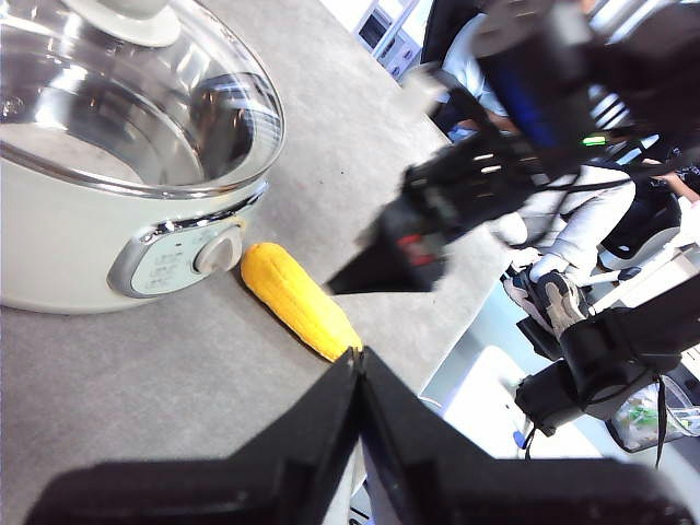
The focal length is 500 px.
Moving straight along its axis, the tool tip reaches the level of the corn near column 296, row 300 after 28.0 centimetres.
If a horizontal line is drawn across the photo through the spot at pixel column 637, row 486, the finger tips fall above it.
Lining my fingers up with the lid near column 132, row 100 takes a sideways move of 18.1 centimetres to the left.
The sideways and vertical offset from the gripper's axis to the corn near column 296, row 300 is 5.3 centimetres to the left and 10.7 centimetres down.
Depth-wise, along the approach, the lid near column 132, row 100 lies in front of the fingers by 31.5 centimetres.
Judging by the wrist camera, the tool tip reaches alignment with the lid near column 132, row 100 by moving up.
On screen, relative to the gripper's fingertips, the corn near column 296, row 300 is higher.
